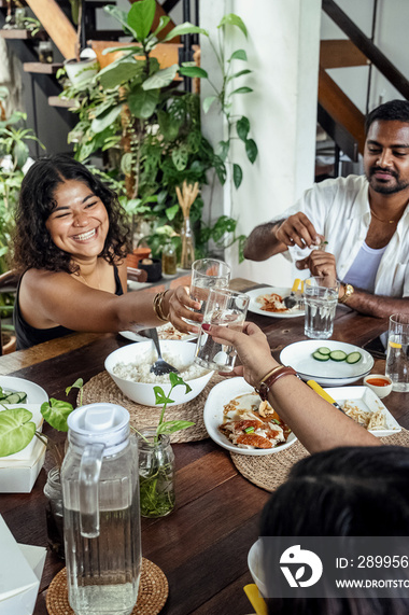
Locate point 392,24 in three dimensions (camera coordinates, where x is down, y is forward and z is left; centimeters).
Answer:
(-214, 520, -142)

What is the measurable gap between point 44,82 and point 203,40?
1733 millimetres

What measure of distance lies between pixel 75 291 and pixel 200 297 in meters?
0.47

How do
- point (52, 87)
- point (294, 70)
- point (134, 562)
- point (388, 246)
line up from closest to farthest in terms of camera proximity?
point (134, 562) < point (388, 246) < point (294, 70) < point (52, 87)

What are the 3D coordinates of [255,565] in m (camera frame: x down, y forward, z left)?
(0.34, 0.94, -0.07)

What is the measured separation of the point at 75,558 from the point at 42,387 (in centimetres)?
76

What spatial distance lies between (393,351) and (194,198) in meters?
2.40

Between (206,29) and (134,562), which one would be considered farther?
(206,29)

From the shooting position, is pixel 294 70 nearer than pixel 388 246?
No

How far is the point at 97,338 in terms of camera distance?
1.94 m

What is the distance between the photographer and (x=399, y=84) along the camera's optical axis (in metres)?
4.13

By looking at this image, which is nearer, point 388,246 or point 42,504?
point 42,504

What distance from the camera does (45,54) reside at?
16.7ft

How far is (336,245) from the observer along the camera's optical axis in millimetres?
2647

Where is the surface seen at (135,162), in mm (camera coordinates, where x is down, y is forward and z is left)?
(-880, 4213, 420)

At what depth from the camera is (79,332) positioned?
2.01 metres

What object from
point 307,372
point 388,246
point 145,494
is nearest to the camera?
point 145,494

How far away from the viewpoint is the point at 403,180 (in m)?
2.38

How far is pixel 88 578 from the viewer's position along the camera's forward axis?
0.96 m

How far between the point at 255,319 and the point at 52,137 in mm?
5251

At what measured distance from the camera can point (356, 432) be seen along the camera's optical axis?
1046mm

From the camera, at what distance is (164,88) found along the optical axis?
4.33 meters

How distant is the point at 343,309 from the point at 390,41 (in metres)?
3.75
